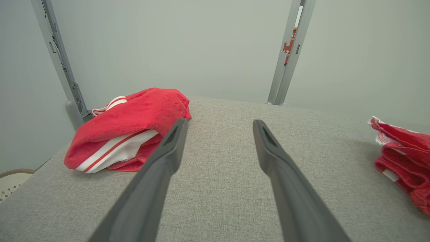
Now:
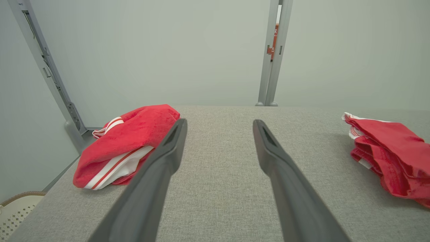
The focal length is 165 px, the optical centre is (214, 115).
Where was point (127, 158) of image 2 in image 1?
[128, 141]
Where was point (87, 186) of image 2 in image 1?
[79, 168]
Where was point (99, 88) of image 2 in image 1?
[105, 71]
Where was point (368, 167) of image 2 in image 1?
[393, 179]
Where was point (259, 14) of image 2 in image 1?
[280, 8]
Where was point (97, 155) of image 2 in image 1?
[93, 133]
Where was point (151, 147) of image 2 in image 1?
[155, 132]
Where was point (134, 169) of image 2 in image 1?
[134, 155]
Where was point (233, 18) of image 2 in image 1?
[252, 11]
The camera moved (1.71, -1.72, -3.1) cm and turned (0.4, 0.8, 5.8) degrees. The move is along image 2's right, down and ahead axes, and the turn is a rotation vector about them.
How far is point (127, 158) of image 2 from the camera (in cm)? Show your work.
Match in image 1: (128, 141)
Lens distortion: small
With the camera's turn undone = (128, 141) rotated by (-0.4, -0.8, -5.8) degrees = (128, 151)
Disparity in y = 151 - 158 = -7 px, too small to triangulate
Estimated depth ≈ 24.9 cm
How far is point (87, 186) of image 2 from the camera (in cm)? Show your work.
Match in image 1: (79, 168)
Lens distortion: small
With the camera's turn undone = (79, 168) rotated by (-0.4, -0.8, -5.8) degrees = (81, 184)
Disparity in x = 81 - 87 = -6 px, too small to triangulate
Estimated depth ≈ 23.5 cm
